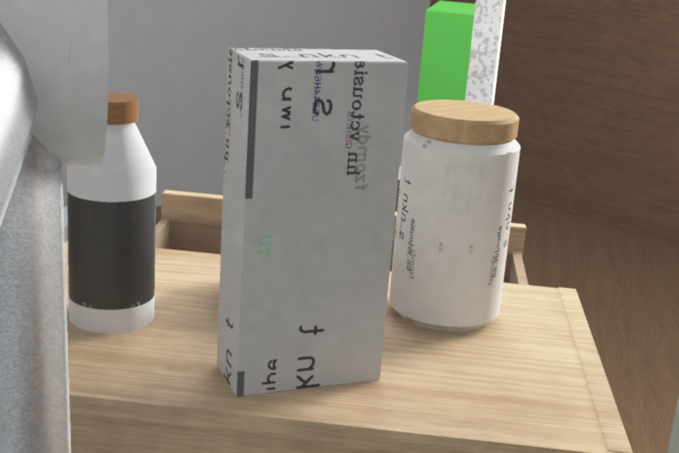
Query: I want to know how far the box near (308, 216) is from the camera.
Result: From the lens, the box near (308, 216) is about 0.522 metres away.
Query: What's the distance from my viewpoint to the jar near (454, 214)?
Result: The camera sees the jar near (454, 214) at a depth of 0.614 metres.
Query: Estimate the camera's range to the bottle near (113, 229).
Result: In camera coordinates, the bottle near (113, 229) has a depth of 0.586 metres.
Query: Depth of the spot at pixel (61, 303) from the viewer?
Result: Looking through the camera, the spot at pixel (61, 303) is about 0.392 metres away.
Query: Estimate depth: the spot at pixel (434, 73).
Result: The depth of the spot at pixel (434, 73) is 2.143 metres.
